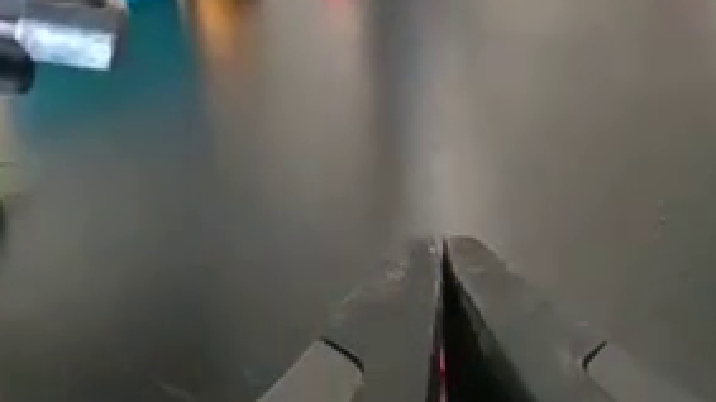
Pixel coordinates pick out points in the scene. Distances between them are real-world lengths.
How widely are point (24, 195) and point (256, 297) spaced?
0.12 metres

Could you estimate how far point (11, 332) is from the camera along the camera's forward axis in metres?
0.28

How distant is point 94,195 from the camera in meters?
0.33

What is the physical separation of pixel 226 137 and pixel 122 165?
0.146ft

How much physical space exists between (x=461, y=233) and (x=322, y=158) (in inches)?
2.85

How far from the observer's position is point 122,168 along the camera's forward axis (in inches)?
13.55

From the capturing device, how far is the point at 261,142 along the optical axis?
348 millimetres

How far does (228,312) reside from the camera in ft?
0.90

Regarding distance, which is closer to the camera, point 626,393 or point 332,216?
point 626,393

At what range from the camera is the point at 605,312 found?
0.857ft

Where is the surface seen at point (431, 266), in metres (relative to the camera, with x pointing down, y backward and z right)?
(0.007, -0.094, 0.008)

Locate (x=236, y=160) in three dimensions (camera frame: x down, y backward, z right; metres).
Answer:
(-0.017, -0.340, -0.050)

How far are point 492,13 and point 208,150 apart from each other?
166 millimetres

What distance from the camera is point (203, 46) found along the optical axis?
417 millimetres

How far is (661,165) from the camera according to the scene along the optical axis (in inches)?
12.34

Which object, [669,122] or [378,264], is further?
[669,122]

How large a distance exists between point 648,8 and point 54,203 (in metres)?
0.30

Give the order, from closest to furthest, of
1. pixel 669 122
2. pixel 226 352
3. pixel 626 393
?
pixel 626 393 < pixel 226 352 < pixel 669 122

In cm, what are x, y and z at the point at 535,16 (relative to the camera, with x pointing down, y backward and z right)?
(-9.4, -41.0, 9.0)

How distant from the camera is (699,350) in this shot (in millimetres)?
247

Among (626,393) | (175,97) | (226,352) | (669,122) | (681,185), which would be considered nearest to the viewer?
(626,393)

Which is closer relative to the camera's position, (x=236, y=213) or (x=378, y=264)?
(x=378, y=264)

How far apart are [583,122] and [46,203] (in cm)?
22.1
